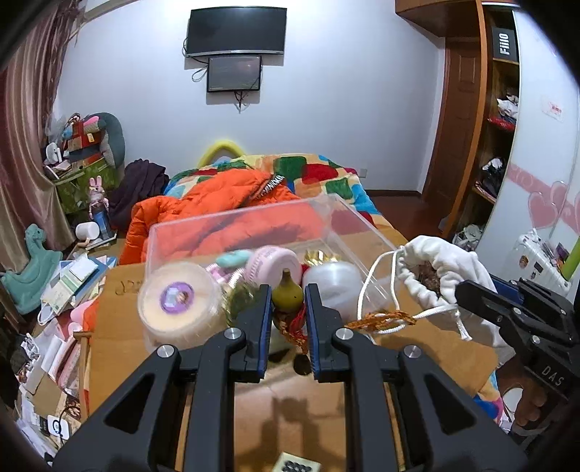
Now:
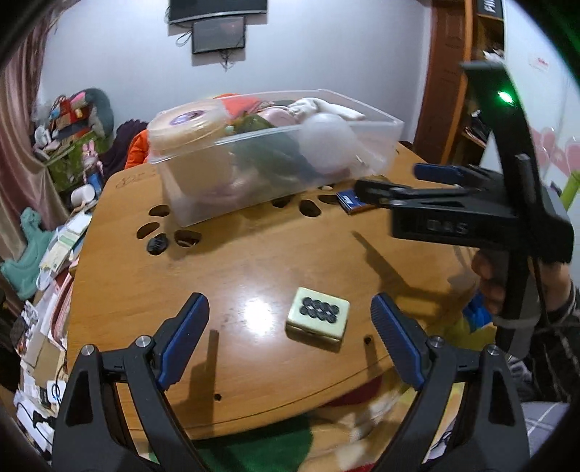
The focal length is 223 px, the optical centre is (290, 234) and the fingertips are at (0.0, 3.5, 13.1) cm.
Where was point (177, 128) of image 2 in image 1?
[167, 321]
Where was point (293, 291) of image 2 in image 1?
[277, 454]
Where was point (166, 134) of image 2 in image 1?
[157, 328]
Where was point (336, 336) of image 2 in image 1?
out of view
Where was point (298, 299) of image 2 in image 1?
[281, 461]
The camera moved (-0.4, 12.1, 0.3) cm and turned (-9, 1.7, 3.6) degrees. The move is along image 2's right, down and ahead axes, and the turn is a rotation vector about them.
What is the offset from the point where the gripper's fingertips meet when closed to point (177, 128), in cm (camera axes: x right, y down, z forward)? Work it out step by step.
Same point in image 1: (167, 321)
Lens distortion: too large to triangulate
Estimated depth ≈ 12.7 cm
Right of the camera ≈ -7.8 cm
Down from the camera ≈ -7.3 cm
From the fingertips = (right, down, depth) - fingertips = (-7.8, -7.3, 12.7) - (0.0, 3.5, 13.1) = (-7.8, -10.8, -0.4) cm
Between the fingers? no
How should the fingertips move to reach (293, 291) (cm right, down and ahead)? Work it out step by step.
Same point in image 1: (277, 454)
Lens distortion: too large to triangulate
Estimated depth ≈ 14.7 cm
Right of the camera = (x - centre x) · depth / focal length = (293 - 290) · 14.7 / 223 = 0.2 cm
Down from the camera = (y - centre y) · depth / focal length = (291 - 234) · 14.7 / 223 = 3.8 cm
From the fingertips = (right, down, depth) - fingertips = (0.2, 3.8, 14.7) - (0.0, 3.5, 13.1) = (0.2, 0.3, 1.6) cm
Between the fingers? maybe
